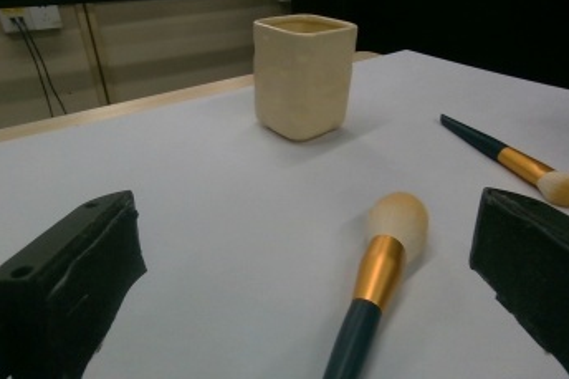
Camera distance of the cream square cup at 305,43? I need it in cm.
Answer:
Around 30.9 cm
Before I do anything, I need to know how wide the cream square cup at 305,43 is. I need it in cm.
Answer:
Around 9.4 cm
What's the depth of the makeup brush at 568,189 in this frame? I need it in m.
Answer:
Around 0.280 m
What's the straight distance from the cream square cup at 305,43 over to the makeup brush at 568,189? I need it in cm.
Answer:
Around 24.1 cm
